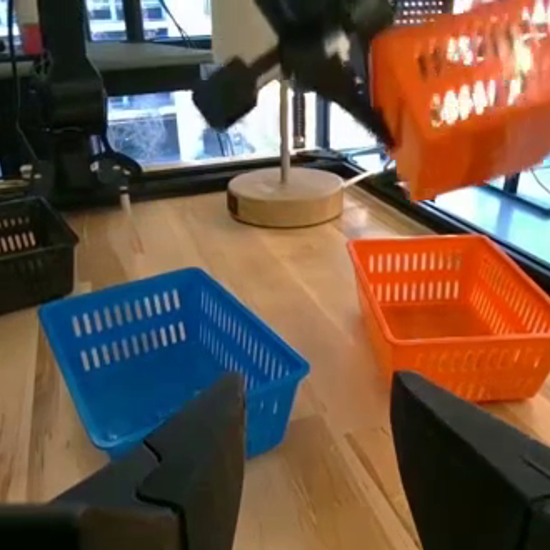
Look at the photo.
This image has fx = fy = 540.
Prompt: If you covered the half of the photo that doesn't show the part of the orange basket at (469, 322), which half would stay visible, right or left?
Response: right

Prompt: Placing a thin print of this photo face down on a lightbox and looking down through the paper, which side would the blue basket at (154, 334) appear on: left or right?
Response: right

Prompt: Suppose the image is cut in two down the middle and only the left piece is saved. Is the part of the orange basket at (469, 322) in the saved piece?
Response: no

